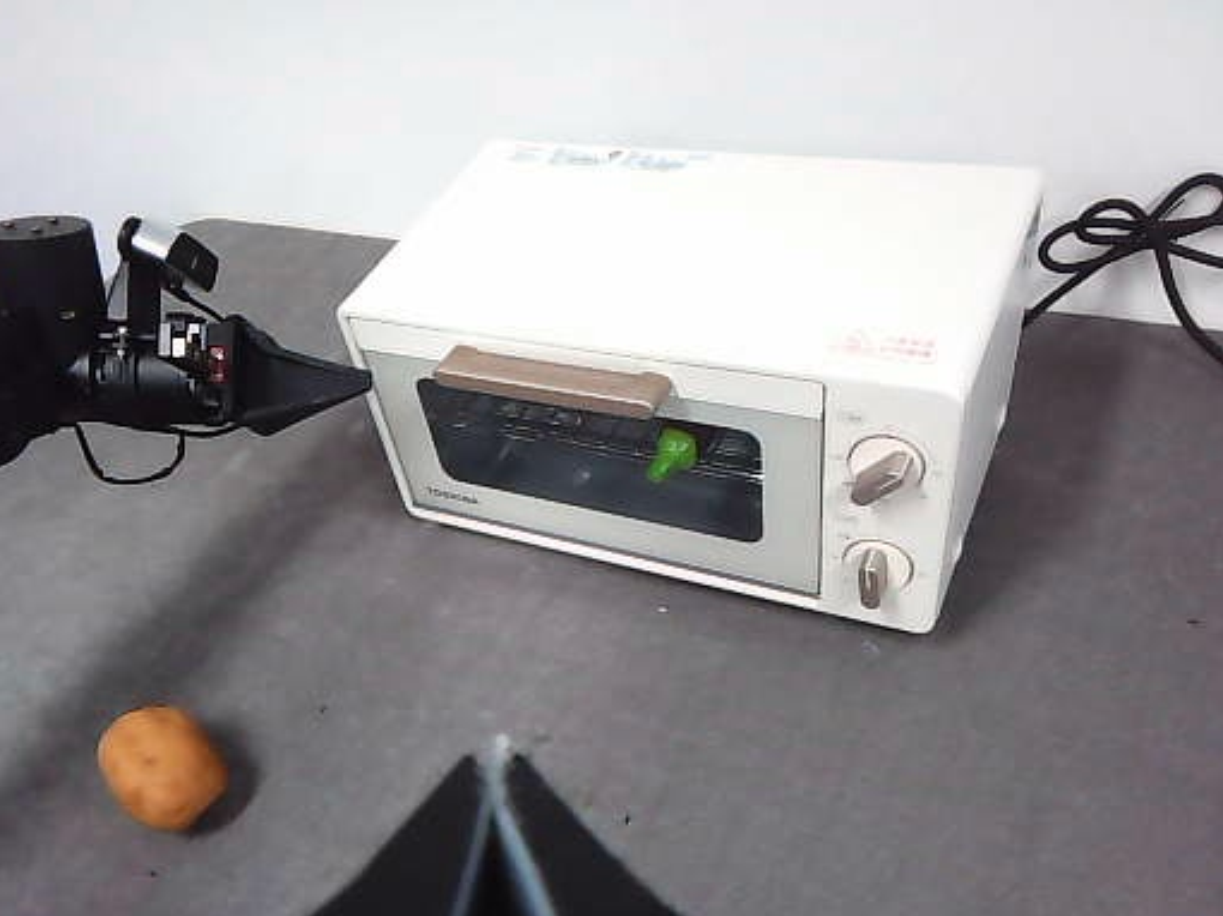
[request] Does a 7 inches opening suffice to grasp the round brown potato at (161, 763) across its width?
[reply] Yes
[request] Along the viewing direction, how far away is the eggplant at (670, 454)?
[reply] 24.3 inches
